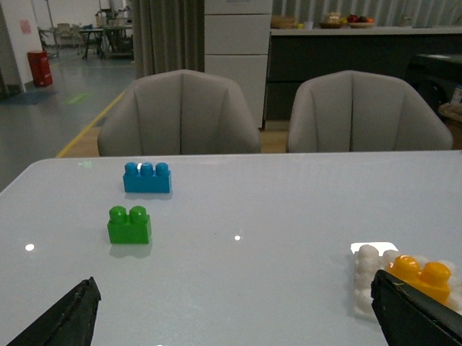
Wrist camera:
The distance separating the block at (422, 277) from the fingertips is 398 millimeters.
